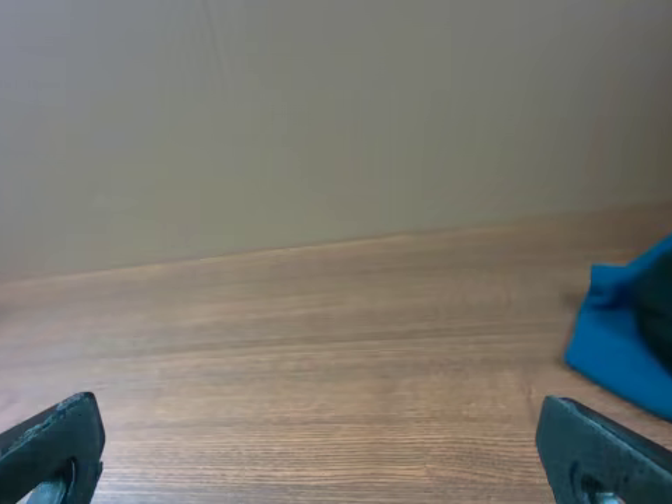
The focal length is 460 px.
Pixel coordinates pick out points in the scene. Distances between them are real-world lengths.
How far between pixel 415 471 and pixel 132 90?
1.768 ft

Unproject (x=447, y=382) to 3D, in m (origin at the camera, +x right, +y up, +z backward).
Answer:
(0.087, -0.103, -0.357)

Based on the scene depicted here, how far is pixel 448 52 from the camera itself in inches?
19.88

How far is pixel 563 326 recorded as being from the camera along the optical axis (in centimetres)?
39.0

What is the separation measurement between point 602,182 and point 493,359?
321 mm

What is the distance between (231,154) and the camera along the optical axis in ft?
1.951

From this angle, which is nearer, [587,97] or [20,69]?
[587,97]

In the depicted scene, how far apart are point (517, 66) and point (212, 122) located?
0.369 meters

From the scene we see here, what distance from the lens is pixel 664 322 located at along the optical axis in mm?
339

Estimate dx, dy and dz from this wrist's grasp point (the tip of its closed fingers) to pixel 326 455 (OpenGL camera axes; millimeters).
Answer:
(-5, -107, -221)

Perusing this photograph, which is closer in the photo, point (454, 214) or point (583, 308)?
point (583, 308)

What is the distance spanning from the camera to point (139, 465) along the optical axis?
33.7cm

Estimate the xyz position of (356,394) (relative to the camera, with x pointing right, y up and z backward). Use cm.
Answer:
(1.6, -11.4, -36.4)

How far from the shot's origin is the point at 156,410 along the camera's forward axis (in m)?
0.388

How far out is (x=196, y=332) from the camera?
0.491 m

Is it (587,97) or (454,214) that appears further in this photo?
(454,214)

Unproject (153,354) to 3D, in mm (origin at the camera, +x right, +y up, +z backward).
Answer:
(-189, -106, -467)

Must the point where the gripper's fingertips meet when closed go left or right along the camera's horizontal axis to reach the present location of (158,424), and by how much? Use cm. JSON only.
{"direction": "left", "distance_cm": 14.5}

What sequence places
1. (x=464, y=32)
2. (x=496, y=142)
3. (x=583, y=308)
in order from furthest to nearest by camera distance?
(x=496, y=142) → (x=464, y=32) → (x=583, y=308)

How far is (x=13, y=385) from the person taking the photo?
462mm

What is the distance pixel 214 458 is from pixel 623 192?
1.790 ft

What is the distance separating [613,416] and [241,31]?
0.515m

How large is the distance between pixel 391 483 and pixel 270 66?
0.456 meters

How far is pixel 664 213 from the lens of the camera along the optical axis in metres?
0.534

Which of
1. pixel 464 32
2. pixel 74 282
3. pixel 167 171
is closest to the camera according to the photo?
pixel 464 32

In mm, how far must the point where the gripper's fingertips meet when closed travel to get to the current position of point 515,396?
281

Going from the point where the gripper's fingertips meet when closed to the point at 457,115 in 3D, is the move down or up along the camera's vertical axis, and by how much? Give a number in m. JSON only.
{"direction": "up", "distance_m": 0.196}
